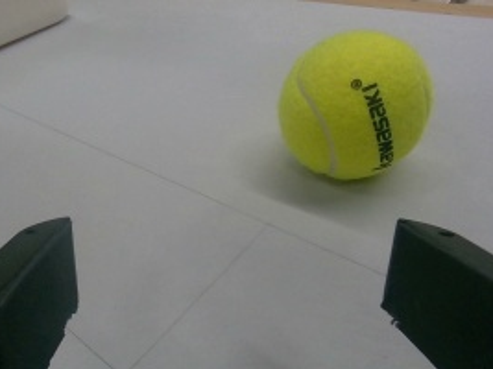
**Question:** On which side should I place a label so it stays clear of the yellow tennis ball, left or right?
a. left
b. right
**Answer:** a

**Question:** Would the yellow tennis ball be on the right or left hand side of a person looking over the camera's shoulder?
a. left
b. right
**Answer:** b

